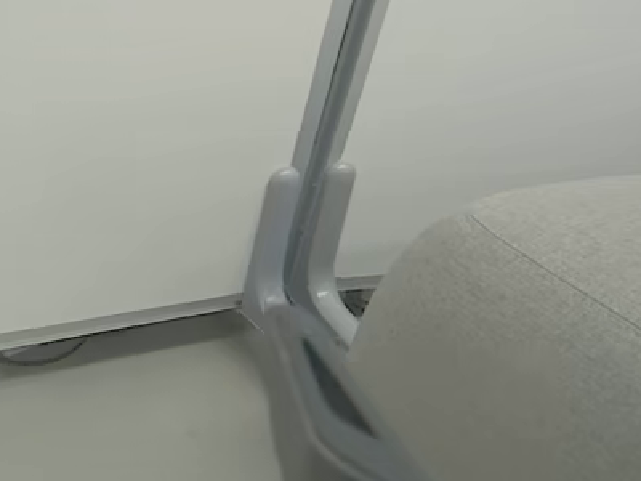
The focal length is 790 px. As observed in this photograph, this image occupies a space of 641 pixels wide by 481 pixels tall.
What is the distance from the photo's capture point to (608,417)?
0.51 metres

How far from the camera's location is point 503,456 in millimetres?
558

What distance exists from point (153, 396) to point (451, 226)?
15.43 inches

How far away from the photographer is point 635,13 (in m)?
1.06

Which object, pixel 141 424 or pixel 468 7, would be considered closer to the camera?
pixel 141 424

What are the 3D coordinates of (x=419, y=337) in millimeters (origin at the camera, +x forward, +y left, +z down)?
(624, -72, 74)

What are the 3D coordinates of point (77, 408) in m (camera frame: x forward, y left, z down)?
(0.798, 0.255, 0.179)

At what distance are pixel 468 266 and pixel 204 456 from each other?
0.35 metres

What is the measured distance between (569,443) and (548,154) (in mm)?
662

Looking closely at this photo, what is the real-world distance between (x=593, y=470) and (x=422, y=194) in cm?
56.3

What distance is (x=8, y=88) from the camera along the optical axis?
0.63 meters

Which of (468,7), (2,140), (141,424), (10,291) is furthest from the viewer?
(468,7)

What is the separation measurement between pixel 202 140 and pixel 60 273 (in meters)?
0.20

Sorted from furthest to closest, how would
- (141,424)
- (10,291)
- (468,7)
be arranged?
1. (468,7)
2. (141,424)
3. (10,291)

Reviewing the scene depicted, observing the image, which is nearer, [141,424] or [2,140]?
[2,140]

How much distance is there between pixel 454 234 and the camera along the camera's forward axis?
2.074ft

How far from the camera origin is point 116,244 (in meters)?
0.79

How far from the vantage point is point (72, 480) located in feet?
2.33

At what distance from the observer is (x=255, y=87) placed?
2.606 ft

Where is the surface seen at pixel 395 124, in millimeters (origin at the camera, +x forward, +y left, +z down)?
(942, -81, -132)

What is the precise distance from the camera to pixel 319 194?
0.93 m

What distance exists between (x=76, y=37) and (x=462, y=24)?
1.474 ft
